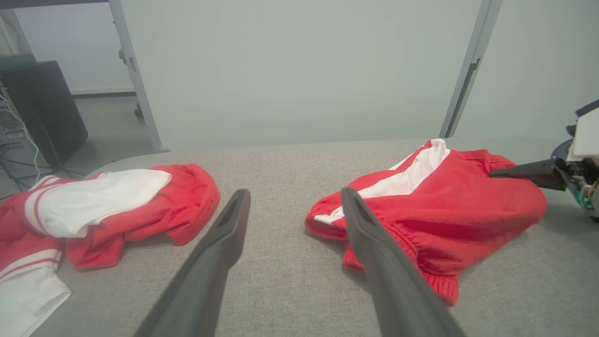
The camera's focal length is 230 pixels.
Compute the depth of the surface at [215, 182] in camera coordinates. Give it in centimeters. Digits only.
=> 32.1
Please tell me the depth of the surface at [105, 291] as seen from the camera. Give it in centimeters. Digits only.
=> 18.8
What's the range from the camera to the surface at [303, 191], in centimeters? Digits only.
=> 30.0
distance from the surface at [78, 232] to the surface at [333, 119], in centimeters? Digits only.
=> 66.7
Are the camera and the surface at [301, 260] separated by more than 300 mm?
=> No
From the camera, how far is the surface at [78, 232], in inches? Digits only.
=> 7.7
